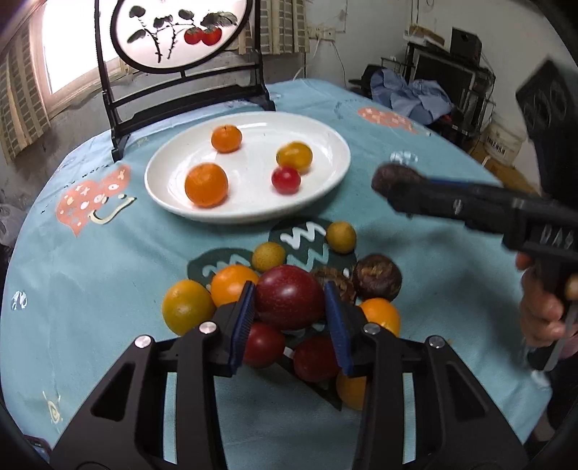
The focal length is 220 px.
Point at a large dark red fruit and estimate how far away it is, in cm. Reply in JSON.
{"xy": [289, 300], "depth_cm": 11.2}
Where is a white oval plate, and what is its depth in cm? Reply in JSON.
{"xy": [325, 137], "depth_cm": 29.6}
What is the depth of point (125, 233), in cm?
19.6
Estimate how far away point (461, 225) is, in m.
0.212
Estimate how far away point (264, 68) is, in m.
0.915
